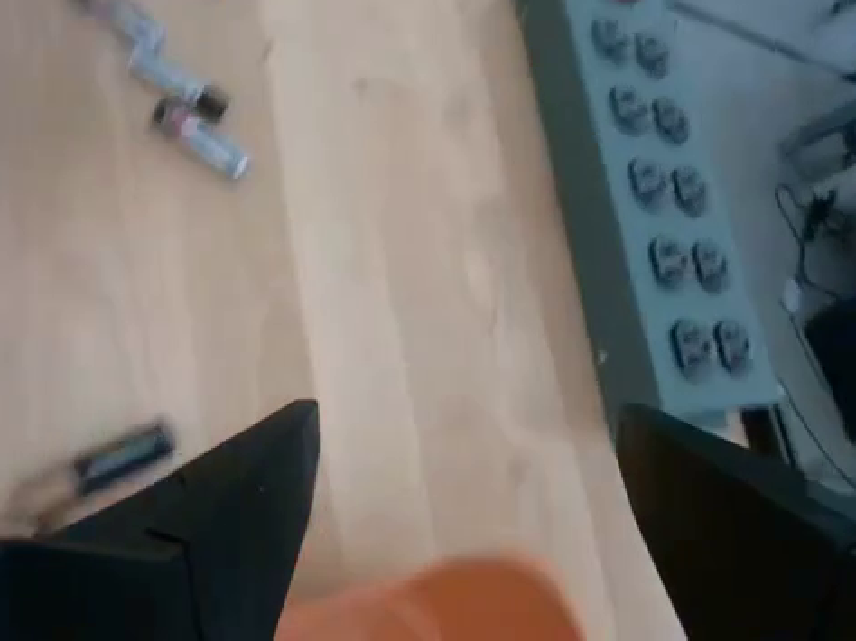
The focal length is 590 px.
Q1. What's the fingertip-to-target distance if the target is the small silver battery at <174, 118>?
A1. 20.6 cm

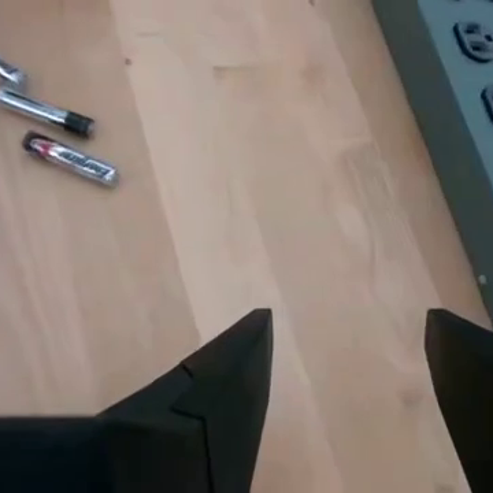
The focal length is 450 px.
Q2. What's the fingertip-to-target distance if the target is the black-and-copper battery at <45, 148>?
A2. 17.9 cm

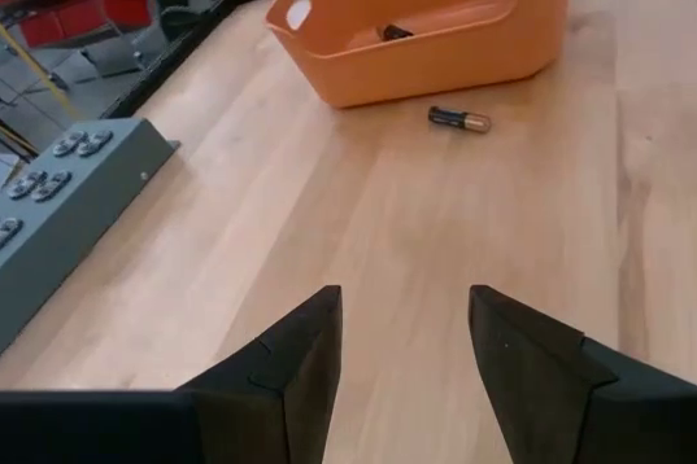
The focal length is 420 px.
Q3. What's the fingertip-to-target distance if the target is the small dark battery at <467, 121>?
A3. 18.1 cm

